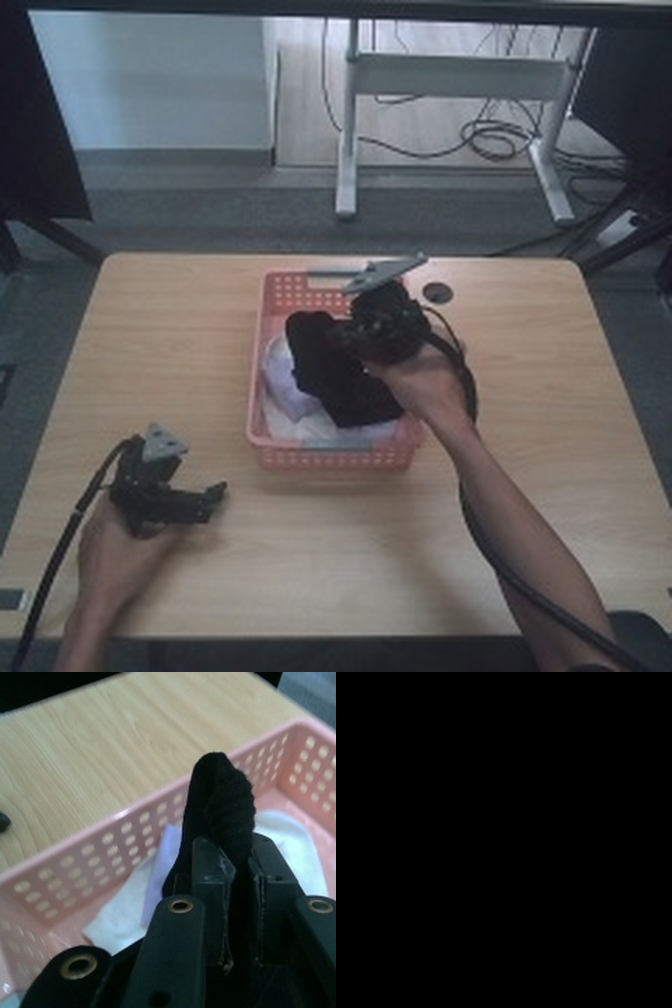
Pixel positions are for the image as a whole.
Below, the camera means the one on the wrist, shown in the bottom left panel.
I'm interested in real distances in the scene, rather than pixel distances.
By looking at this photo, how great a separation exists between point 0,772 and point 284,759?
302 mm

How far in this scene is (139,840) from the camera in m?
0.242

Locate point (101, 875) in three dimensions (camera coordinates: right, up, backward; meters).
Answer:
(-0.050, -0.028, -0.243)

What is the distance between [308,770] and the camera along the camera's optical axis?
10.97 inches

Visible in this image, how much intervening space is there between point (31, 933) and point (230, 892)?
183mm

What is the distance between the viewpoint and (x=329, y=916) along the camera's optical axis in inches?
2.49

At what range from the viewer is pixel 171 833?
0.245m

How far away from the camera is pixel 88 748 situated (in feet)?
1.207

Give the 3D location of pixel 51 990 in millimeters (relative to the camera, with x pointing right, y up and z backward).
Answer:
(-20, -25, -54)

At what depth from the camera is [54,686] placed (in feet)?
4.016

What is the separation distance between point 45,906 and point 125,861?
0.065 metres

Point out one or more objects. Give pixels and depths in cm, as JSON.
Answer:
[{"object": "basket", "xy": [119, 840], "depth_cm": 22.8}]

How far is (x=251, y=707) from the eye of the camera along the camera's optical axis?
0.402 meters

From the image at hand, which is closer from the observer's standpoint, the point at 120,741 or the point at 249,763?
the point at 249,763

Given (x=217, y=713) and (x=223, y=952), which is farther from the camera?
(x=217, y=713)

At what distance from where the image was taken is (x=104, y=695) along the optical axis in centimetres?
42.3

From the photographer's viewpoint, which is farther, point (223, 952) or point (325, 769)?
point (325, 769)

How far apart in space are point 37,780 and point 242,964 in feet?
1.049
